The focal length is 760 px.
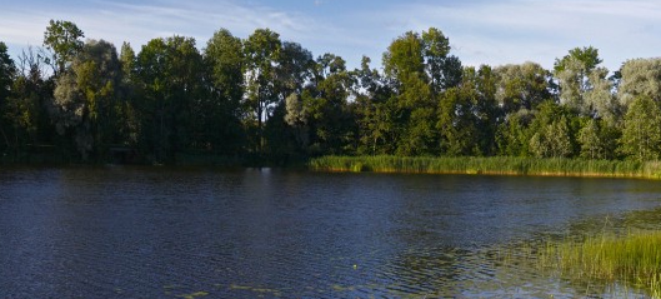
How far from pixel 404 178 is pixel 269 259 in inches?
1987

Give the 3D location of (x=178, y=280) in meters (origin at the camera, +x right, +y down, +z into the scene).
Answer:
(-3.95, 3.37, 19.93)

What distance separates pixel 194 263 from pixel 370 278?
527 cm

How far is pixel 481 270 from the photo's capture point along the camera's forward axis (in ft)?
73.3

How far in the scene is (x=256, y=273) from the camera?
21.2 m

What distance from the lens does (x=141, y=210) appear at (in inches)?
1428

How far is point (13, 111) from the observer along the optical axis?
7828 centimetres

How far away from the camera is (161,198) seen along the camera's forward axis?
43.3 m

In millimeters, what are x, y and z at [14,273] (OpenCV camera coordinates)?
(-8361, 3256, 20304)

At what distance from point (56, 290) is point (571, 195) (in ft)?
133

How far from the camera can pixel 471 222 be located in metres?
35.7

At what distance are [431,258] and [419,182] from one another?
42.7m

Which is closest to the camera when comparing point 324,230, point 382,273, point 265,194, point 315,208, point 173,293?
point 173,293

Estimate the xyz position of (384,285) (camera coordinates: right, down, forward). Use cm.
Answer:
(139, 351, 2010)

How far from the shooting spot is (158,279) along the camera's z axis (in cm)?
2006

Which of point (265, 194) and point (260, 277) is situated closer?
point (260, 277)

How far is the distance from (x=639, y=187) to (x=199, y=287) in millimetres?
50546

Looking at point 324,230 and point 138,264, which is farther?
point 324,230

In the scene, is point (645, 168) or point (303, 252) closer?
point (303, 252)

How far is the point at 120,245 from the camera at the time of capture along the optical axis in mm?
25301

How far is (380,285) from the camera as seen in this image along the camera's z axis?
20.1 meters

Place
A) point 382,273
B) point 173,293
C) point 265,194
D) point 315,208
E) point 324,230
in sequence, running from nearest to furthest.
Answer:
point 173,293
point 382,273
point 324,230
point 315,208
point 265,194

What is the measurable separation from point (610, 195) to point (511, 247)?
27.8 meters
